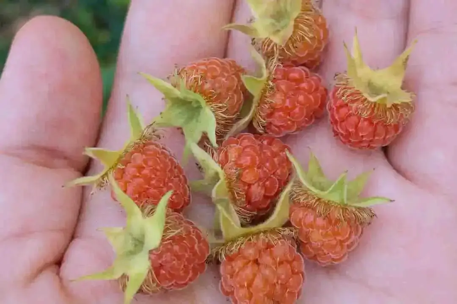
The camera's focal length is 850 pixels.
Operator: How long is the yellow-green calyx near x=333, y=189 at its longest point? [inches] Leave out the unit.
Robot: 0.8
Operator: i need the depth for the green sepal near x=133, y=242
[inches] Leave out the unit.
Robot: 5.6
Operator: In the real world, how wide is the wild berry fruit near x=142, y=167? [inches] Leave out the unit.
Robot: 0.5
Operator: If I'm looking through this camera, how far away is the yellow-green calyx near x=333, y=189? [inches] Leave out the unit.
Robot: 5.9
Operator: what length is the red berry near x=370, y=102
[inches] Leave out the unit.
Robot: 0.9
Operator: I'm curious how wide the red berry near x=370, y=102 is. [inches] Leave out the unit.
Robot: 0.6
